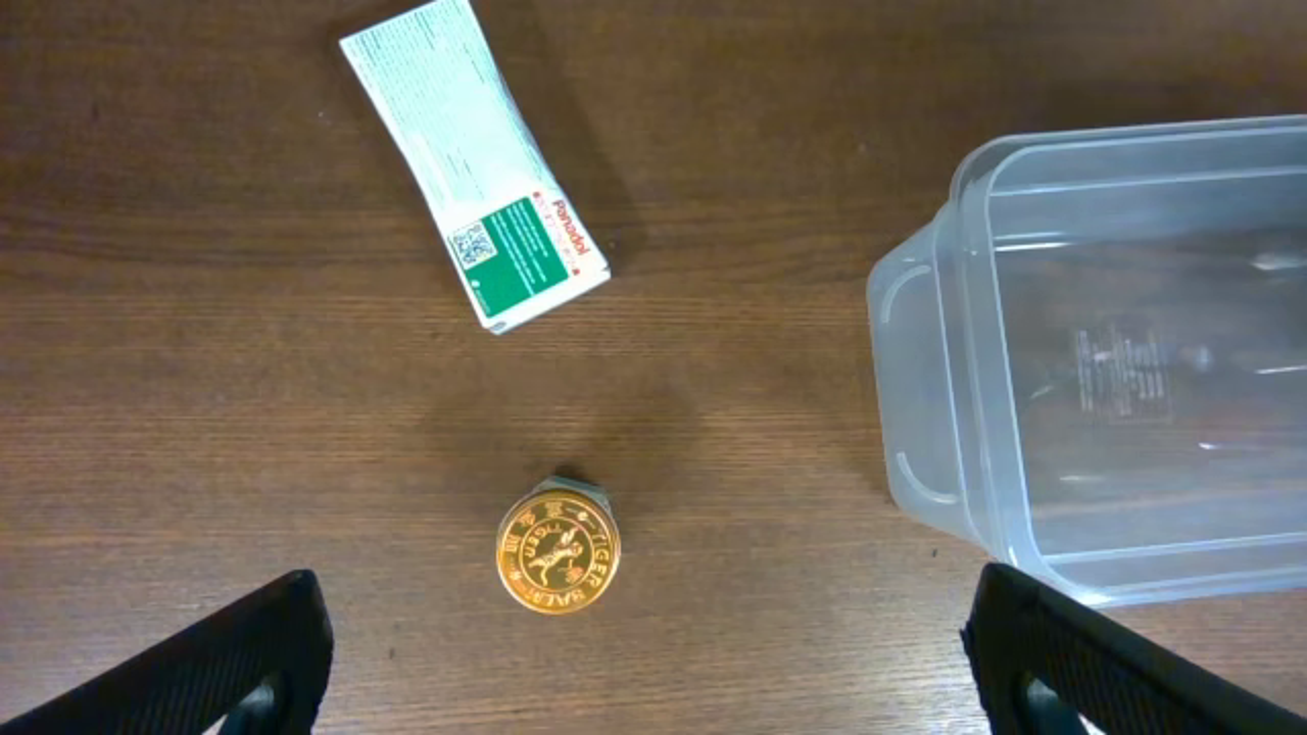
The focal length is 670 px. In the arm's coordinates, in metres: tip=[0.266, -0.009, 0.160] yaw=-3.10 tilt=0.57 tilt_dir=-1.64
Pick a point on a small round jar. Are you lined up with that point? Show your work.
Small round jar: pixel (556, 556)
Spot straight below the gripper: (624, 503)
Offset right in the picture ≈ -0.023 m
Offset up in the picture ≈ -0.012 m
Picture right, in the arm's axes = (cos(yaw), sin(yaw)) = (cos(-3.10), sin(-3.10)) = (-0.999, -0.042)
Picture up, in the arm's axes = (-sin(yaw), cos(yaw)) = (0.042, -0.999)
Move = offset right × picture right + offset up × picture up = -0.023 × (-0.999, -0.042) + (-0.012) × (0.042, -0.999) = (0.022, 0.013) m
Target = tip + move = (0.266, -0.009) + (0.022, 0.013) = (0.288, 0.004) m
Distance to move = √(0.022² + 0.013²) = 0.026 m
Lined up (within 0.02 m)? 0.026 ≥ 0.02, so no
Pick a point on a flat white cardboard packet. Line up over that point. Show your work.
Flat white cardboard packet: pixel (474, 164)
Spot straight below the gripper: (624, 503)
Offset right in the picture ≈ -0.057 m
Offset up in the picture ≈ 0.124 m
Picture right, in the arm's axes = (cos(yaw), sin(yaw)) = (cos(-3.10), sin(-3.10)) = (-0.999, -0.042)
Picture up, in the arm's axes = (-sin(yaw), cos(yaw)) = (0.042, -0.999)
Move = offset right × picture right + offset up × picture up = -0.057 × (-0.999, -0.042) + 0.124 × (0.042, -0.999) = (0.062, -0.121) m
Target = tip + move = (0.266, -0.009) + (0.062, -0.121) = (0.328, -0.130) m
Distance to move = √(0.062² + (-0.121)²) = 0.136 m
Lined up to begin with (within 0.02 m)? 0.136 ≥ 0.02, so no
